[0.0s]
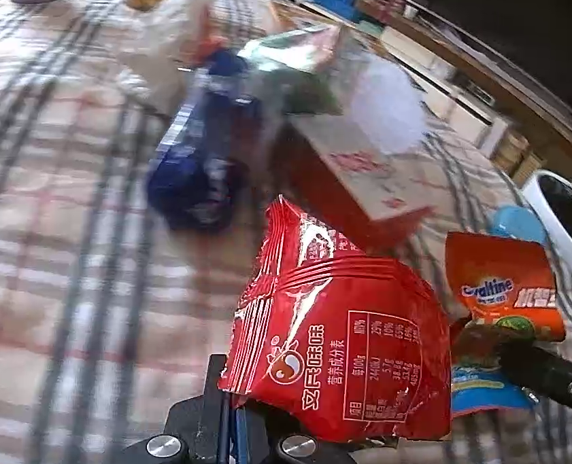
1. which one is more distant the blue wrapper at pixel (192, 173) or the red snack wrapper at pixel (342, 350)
the blue wrapper
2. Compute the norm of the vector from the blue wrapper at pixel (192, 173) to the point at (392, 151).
5.9 inches
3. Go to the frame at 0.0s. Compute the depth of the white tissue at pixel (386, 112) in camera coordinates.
9.8 inches
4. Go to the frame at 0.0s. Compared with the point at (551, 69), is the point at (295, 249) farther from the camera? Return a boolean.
false
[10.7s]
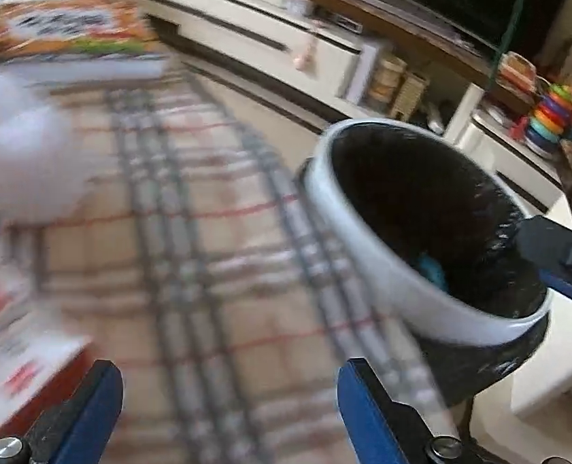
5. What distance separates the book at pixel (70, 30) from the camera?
12.2 inches
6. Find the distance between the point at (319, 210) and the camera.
9.4 inches
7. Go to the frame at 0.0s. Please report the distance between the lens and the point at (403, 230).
8.6 inches
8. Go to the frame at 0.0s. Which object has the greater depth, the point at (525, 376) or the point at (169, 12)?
the point at (169, 12)
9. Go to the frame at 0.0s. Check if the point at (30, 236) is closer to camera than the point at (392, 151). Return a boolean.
true
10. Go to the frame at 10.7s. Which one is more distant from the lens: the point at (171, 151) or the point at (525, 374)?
the point at (525, 374)
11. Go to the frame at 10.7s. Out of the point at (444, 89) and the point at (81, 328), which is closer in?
the point at (81, 328)
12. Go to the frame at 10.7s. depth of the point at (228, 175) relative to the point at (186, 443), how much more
4.1 inches
